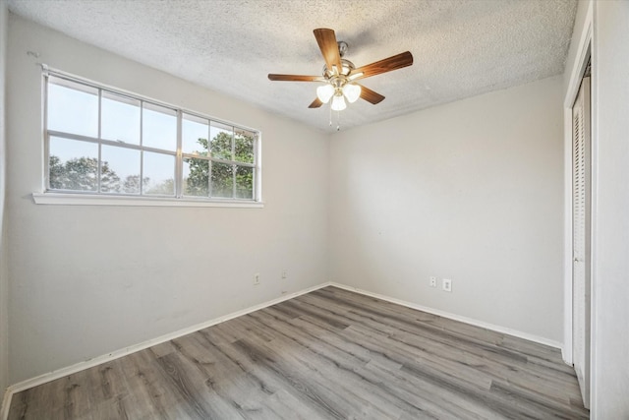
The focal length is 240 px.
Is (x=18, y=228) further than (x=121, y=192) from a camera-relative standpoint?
No

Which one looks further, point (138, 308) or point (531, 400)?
point (138, 308)

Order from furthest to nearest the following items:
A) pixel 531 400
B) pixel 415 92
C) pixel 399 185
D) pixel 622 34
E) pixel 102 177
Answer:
pixel 399 185 → pixel 415 92 → pixel 102 177 → pixel 531 400 → pixel 622 34

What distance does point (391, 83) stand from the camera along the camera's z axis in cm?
244

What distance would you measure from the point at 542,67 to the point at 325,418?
10.6 ft

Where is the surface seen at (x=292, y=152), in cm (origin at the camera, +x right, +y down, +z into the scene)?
(-32, -82, 350)

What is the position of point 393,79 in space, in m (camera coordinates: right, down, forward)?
(0.77, -1.27, 2.37)

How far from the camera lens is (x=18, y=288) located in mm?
1658

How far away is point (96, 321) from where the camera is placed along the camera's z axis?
6.41 feet

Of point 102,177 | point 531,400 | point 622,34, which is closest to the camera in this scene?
point 622,34

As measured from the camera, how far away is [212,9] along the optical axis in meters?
1.58

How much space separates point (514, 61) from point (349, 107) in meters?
1.60

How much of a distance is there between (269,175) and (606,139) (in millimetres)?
2877

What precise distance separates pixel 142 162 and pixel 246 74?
127cm

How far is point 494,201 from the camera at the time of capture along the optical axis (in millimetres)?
2584

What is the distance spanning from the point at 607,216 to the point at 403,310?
2528 millimetres

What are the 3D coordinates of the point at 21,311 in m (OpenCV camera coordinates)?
(-2.01, 0.69, 1.67)

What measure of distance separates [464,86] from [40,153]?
3.68 meters

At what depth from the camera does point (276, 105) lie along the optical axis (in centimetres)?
302

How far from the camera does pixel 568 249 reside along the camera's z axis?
199 centimetres

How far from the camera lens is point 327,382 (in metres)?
1.78

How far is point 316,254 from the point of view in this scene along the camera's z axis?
3887 millimetres

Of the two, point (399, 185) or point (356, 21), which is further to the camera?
point (399, 185)
